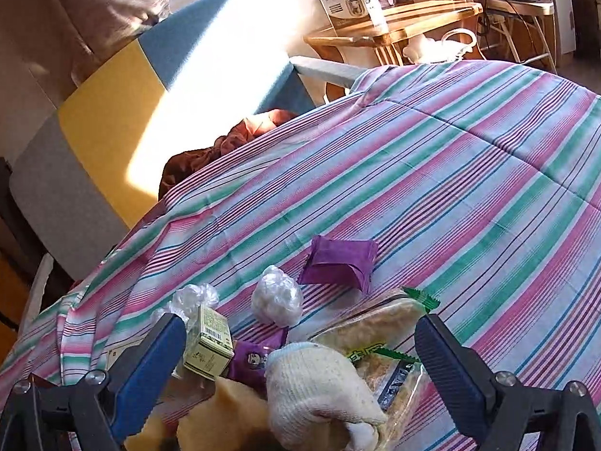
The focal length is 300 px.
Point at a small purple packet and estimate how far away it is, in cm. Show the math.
Location: (336, 262)
Edges: (308, 257), (373, 267)
Span in the image = √((373 − 308)² + (267 − 257)²) = 66 px
True span ≈ 5.7 cm
Depth = focal length × true span / span in the image = 300 × 5.7 / 66 = 25.9 cm
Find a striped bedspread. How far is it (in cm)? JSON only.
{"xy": [507, 192], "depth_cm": 23.9}
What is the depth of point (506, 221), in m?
0.22
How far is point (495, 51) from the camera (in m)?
1.16
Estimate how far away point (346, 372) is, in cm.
14.2
